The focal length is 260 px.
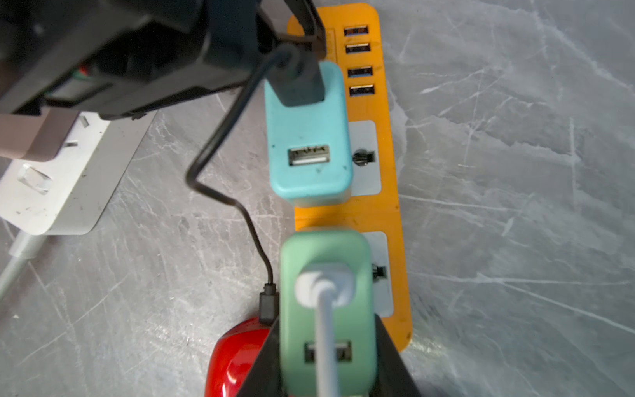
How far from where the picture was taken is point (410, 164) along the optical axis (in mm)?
151

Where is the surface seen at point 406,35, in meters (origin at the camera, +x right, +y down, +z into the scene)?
(0.057, -0.097, 0.158)

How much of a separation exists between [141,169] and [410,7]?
0.646 ft

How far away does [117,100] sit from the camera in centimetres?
7.0

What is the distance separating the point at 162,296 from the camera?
0.16 metres

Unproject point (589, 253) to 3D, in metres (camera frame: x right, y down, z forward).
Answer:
(0.148, 0.028, 0.138)

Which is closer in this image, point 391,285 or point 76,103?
point 76,103

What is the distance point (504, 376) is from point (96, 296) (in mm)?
231

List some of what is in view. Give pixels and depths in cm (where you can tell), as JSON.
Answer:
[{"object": "teal adapter", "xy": [306, 140], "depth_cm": 7.8}, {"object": "pink adapter", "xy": [13, 133]}, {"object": "orange power strip", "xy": [389, 210], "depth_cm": 11.6}, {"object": "white power strip", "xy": [55, 177], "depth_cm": 14.4}, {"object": "green adapter", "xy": [355, 306]}, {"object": "red shaver", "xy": [238, 364], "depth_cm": 12.3}]

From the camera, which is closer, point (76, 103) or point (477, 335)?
point (76, 103)

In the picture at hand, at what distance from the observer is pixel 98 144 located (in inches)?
5.73

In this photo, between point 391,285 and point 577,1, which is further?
point 577,1

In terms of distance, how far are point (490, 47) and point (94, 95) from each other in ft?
0.64

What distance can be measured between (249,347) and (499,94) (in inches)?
7.36

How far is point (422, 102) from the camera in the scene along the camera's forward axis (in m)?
0.15

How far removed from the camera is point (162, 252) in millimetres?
162

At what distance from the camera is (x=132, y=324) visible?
0.16m

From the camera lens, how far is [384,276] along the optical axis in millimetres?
113
